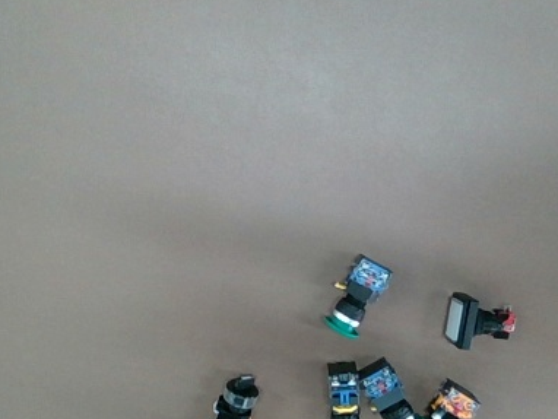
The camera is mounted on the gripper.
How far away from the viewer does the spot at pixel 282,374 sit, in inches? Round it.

23 inches.

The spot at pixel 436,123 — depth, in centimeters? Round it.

It's about 55 centimeters away.

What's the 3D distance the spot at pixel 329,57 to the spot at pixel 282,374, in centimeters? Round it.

Roughly 32 centimeters.

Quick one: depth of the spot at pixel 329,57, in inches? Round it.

Around 21 inches.

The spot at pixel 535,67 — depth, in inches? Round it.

The spot at pixel 535,67 sits about 21 inches away.

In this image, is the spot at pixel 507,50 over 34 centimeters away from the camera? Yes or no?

Yes

